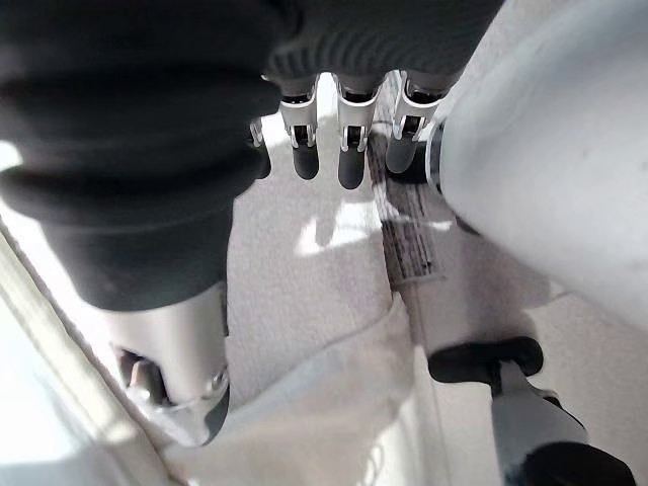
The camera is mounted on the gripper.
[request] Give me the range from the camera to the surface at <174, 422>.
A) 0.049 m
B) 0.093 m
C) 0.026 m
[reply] B) 0.093 m
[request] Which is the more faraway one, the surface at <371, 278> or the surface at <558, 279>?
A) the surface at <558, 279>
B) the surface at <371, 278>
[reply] B) the surface at <371, 278>
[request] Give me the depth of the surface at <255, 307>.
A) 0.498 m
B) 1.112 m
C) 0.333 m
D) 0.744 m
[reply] C) 0.333 m
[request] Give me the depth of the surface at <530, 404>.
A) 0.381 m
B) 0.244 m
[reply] A) 0.381 m
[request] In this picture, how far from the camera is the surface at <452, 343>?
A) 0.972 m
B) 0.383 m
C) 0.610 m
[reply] C) 0.610 m
